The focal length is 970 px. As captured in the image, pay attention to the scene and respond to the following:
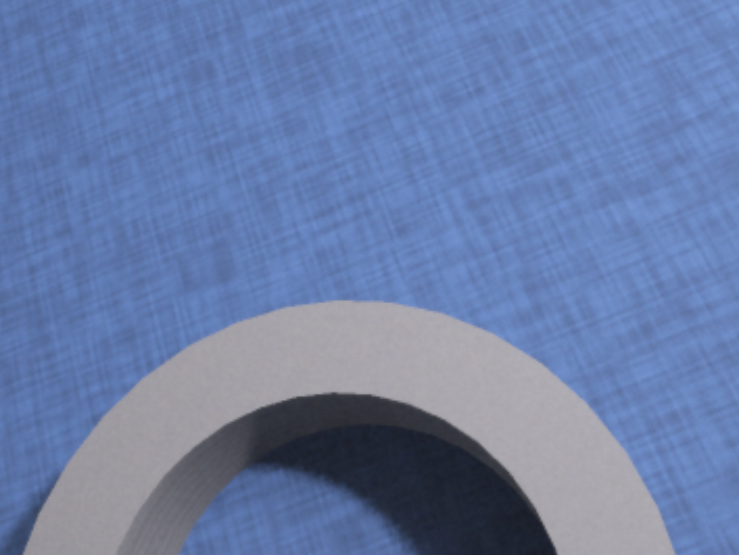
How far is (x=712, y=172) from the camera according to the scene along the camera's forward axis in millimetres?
191

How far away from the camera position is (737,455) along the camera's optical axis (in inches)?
6.78

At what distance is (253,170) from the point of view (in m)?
0.214

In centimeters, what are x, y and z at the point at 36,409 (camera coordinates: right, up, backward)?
(-6.9, -2.7, -20.5)

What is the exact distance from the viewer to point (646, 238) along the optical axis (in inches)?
7.46

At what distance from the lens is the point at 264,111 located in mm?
219

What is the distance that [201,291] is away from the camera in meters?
0.206

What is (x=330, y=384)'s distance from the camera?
167 mm

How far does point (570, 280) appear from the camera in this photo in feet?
0.623

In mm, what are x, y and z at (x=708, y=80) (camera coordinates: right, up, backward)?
(70, 41, -199)

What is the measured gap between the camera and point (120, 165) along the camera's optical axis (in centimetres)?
22.3
